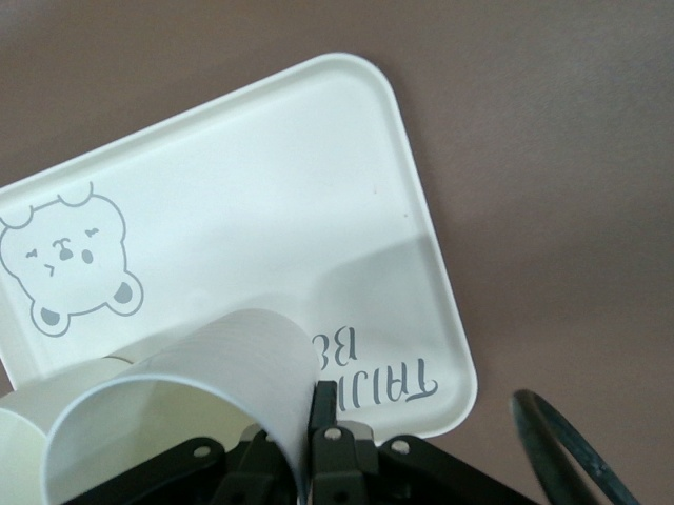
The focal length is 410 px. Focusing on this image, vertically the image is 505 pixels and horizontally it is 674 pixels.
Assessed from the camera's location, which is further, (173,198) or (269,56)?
(173,198)

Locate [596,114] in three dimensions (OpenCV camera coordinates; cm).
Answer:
(13.1, -7.2, 20.6)

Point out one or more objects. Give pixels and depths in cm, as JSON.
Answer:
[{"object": "tray", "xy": [264, 189], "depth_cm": 24.1}]

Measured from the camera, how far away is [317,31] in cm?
22.4

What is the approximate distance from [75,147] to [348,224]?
185mm

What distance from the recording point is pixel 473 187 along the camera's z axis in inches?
8.77

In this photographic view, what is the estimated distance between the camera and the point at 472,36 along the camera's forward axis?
210mm

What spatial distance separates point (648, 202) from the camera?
20.8 centimetres

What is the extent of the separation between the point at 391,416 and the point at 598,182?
17.6cm

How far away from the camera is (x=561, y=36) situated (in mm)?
203

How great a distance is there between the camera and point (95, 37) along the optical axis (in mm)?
246

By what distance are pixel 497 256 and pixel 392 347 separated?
0.08 m

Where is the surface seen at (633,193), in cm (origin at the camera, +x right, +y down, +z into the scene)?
(15.2, -3.2, 20.9)

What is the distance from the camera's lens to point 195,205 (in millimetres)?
251

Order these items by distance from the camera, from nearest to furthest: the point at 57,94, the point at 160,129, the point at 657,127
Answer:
the point at 657,127, the point at 160,129, the point at 57,94

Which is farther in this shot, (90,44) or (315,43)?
(90,44)

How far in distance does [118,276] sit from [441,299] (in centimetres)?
20.9

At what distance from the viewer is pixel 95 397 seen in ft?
0.40
